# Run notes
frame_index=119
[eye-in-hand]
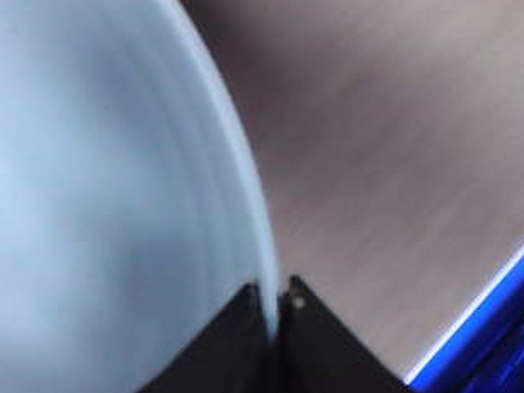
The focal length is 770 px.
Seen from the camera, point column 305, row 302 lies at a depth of 12 cm.
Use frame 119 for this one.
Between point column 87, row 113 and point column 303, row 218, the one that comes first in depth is point column 87, row 113.
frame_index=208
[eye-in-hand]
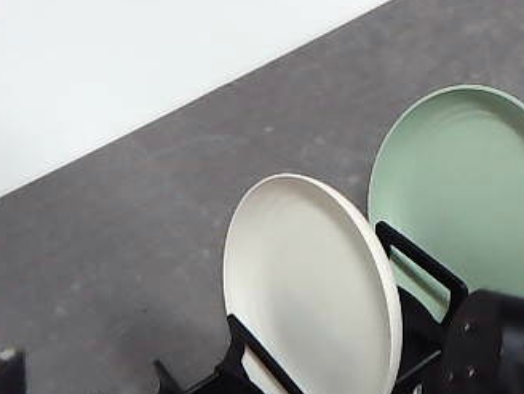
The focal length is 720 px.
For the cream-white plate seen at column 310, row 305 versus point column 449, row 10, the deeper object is point column 449, row 10.
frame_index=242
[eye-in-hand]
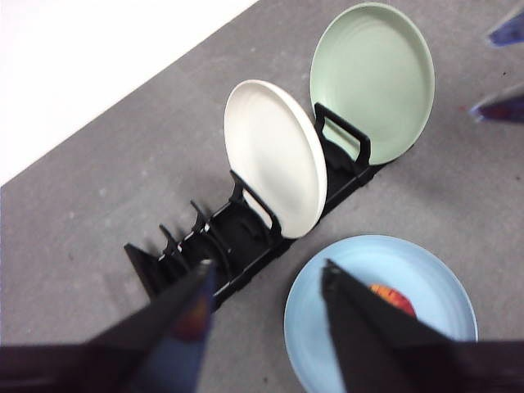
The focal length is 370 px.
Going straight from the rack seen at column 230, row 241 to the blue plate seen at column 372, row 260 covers 20 cm.
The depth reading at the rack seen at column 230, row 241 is 53 cm.
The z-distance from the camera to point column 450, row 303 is 40 cm.
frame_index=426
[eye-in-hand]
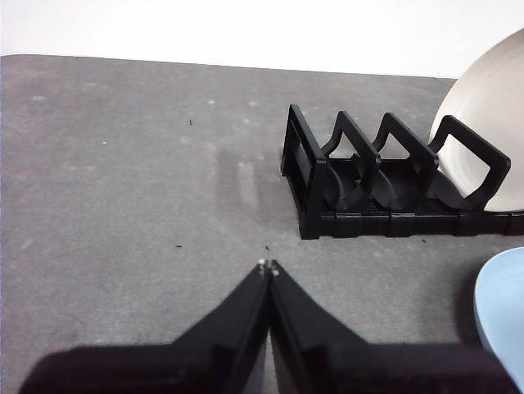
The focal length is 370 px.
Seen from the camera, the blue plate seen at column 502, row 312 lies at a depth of 27 cm.
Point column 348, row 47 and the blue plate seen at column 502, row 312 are 62 cm apart.
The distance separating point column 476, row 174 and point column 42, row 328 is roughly 39 cm.
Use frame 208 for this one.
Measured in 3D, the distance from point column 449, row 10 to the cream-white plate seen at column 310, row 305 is 63 cm.
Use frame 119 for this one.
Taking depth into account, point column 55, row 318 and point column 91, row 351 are 1 cm apart.
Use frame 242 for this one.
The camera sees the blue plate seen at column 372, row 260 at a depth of 46 cm.
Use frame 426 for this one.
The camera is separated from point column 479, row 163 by 38 cm.
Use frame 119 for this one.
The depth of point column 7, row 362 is 18 cm.
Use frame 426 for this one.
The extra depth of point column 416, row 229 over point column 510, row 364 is 10 cm.
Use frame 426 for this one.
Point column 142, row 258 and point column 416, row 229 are 24 cm apart.
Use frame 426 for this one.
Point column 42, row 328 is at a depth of 23 cm.
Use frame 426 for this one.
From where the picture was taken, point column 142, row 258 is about 29 cm away.
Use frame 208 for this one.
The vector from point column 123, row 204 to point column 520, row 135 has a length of 45 cm.
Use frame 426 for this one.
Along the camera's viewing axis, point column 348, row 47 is 75 cm out.
